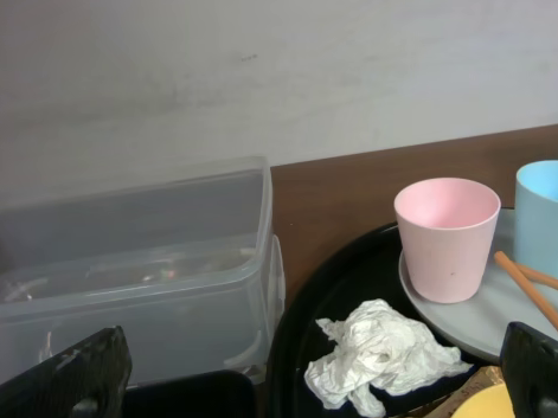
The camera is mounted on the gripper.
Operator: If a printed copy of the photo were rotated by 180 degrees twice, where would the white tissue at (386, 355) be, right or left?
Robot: right
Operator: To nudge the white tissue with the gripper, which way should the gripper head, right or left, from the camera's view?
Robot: right
